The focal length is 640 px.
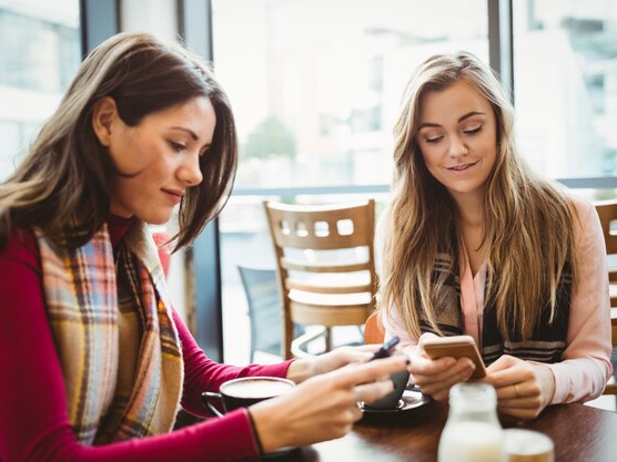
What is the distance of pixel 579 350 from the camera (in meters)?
1.43

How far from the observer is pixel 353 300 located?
2.82m

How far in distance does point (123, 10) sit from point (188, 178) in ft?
7.31

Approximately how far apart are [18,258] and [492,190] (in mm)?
1128

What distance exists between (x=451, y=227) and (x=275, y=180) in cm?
257

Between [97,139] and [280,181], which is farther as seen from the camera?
[280,181]

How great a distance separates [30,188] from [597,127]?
2.99m

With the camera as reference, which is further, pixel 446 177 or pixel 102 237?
pixel 446 177

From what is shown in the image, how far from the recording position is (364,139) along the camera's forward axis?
4.04 metres

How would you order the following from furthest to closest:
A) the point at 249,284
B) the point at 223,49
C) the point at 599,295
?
the point at 223,49 → the point at 249,284 → the point at 599,295

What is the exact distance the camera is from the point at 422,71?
164 centimetres

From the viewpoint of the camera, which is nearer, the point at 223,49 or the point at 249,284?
the point at 249,284

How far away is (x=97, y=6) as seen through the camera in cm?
277

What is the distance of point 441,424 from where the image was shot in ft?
3.34

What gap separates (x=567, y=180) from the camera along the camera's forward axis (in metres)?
2.89

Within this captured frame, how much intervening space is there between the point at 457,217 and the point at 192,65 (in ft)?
2.98

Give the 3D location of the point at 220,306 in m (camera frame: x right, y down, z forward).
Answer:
(-0.47, 0.40, 3.37)

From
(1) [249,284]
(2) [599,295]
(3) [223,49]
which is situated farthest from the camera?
(3) [223,49]

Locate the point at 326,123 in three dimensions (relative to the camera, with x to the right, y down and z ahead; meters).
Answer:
(0.12, -0.70, 4.15)

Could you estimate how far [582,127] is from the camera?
3281 mm

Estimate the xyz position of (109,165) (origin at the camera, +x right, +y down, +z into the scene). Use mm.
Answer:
(-324, -106, 1029)

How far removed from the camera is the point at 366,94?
4028 millimetres

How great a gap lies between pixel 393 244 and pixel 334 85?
260 centimetres
